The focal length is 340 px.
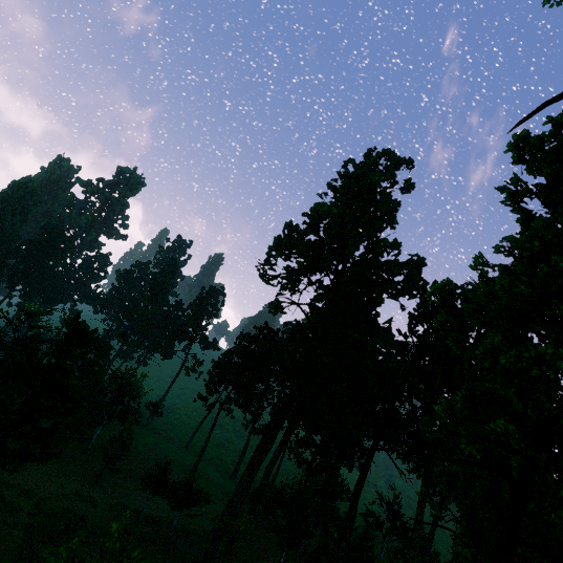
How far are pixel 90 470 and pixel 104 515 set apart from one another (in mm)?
12368

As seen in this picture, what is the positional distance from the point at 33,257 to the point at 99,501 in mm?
57612

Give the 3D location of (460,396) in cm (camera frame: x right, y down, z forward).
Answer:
(698, 454, 1352)

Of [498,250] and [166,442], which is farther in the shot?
[166,442]

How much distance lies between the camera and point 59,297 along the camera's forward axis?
72.3 m

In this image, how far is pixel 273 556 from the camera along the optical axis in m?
34.4

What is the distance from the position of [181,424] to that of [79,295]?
3606 centimetres

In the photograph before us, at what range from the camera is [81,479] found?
3261 cm

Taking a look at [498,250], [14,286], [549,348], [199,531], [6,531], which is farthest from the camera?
[14,286]

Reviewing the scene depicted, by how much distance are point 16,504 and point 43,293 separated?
192 feet

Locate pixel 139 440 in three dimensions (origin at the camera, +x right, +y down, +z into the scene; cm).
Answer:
(-2171, 2436, 4935)

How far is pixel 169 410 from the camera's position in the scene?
74365 millimetres

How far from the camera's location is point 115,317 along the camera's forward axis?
7374 centimetres

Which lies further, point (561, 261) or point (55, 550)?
point (55, 550)

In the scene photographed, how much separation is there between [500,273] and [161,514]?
117 ft

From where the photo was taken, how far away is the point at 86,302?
7346 cm

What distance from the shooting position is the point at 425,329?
2980 centimetres

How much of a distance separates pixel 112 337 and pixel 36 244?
25.1 metres

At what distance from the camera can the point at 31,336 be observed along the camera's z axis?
40.6m

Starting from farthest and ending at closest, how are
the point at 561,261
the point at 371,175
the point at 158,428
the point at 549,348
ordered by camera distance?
the point at 158,428
the point at 371,175
the point at 561,261
the point at 549,348

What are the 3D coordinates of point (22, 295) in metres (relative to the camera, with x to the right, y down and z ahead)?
(-53.13, 2.82, 65.37)

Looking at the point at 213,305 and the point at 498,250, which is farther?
the point at 213,305

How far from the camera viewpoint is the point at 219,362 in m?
51.2
